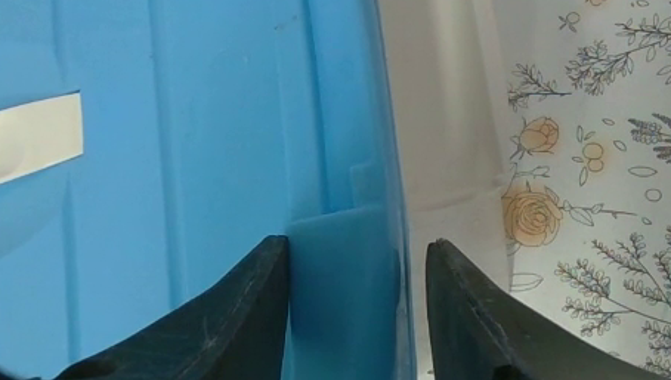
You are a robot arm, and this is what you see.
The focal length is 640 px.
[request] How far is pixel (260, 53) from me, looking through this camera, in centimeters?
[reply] 15.9cm
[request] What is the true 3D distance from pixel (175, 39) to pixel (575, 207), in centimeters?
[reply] 19.8cm
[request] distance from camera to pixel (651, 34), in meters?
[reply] 0.276m
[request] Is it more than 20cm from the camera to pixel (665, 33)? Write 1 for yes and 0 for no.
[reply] 1
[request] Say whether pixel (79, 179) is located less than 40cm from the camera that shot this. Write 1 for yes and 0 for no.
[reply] 1
